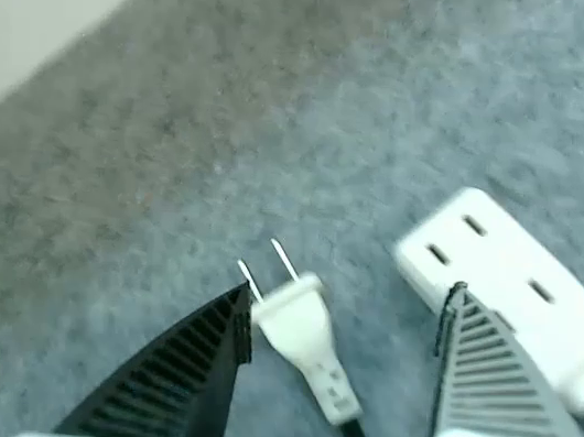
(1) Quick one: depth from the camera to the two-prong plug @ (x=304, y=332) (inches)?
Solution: About 5.7 inches from the camera.
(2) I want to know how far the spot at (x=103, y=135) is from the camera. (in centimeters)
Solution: Roughly 19.8 centimeters from the viewpoint.
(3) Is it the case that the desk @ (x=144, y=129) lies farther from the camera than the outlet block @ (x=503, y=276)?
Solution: yes
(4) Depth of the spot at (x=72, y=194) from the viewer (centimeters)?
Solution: 19.3 centimeters or so.
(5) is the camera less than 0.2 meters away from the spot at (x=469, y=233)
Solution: yes
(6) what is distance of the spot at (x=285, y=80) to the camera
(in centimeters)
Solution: Close to 18.4 centimeters.
